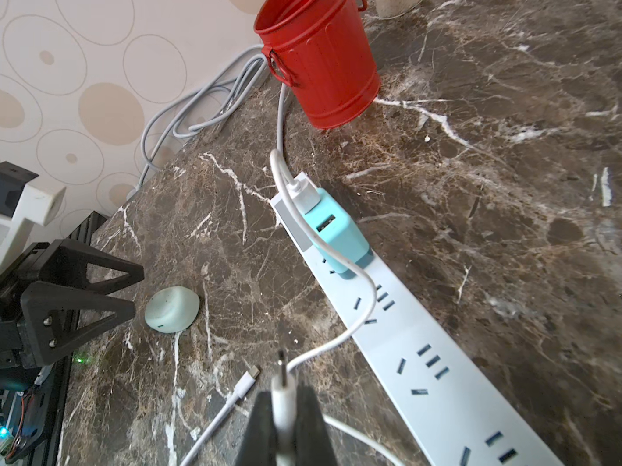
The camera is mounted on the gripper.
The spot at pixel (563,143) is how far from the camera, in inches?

8 inches or so.

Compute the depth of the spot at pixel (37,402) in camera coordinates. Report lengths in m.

Maybe 0.33 meters.

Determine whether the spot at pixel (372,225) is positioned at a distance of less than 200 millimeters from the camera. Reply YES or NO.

NO.

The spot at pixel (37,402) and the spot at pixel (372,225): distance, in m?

~0.45 meters

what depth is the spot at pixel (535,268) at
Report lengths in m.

Estimated at 0.19 meters.

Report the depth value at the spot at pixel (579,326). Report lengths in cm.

I'd say 16 centimeters.

